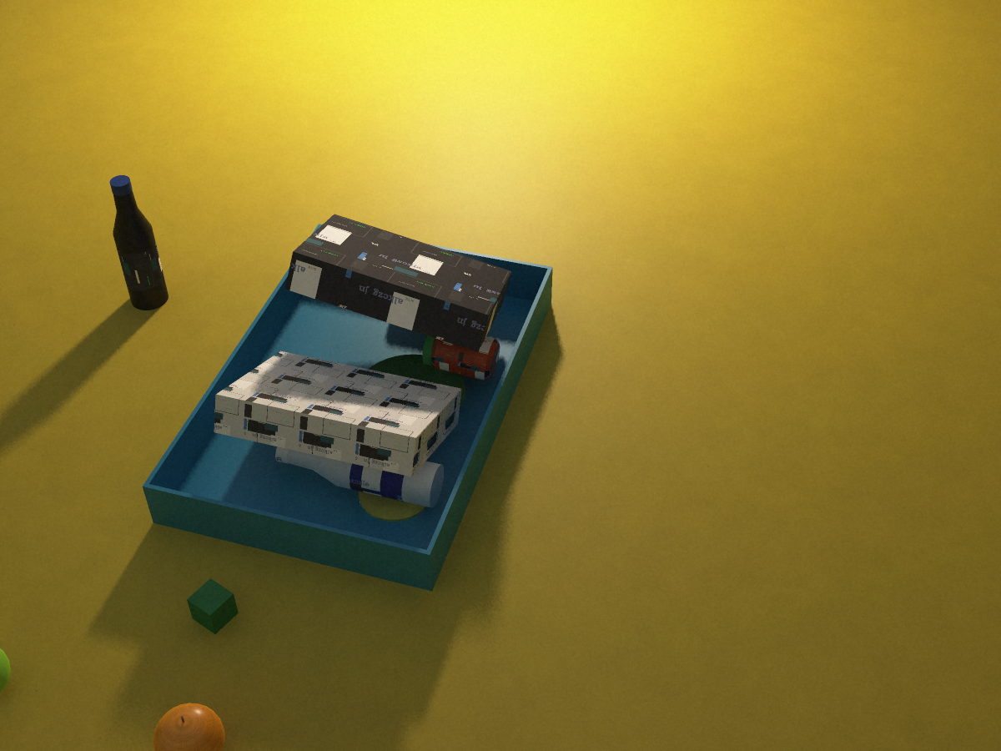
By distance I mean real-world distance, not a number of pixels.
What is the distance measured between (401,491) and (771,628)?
0.511 meters

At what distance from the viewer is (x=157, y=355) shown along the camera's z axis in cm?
192.6

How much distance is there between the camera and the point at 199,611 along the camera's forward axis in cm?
153.6

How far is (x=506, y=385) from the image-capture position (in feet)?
5.906

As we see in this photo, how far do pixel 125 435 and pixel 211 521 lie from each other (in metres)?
0.254

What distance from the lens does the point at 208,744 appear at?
1379 millimetres

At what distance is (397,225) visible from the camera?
7.113 ft

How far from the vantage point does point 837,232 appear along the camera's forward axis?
84.76 inches

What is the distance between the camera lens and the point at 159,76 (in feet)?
8.326

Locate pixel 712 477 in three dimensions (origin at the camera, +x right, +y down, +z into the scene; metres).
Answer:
(0.298, 0.144, 1.741)

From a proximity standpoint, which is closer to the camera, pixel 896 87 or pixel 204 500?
pixel 204 500

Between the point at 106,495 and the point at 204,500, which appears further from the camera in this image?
the point at 106,495

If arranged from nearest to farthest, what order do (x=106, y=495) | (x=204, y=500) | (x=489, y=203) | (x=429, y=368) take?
1. (x=204, y=500)
2. (x=106, y=495)
3. (x=429, y=368)
4. (x=489, y=203)

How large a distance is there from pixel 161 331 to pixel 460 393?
530 millimetres

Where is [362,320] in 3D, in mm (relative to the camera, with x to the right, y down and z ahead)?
(-221, -89, 1981)

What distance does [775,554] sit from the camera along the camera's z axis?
64.65 inches

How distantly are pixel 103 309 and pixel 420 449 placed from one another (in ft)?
2.280

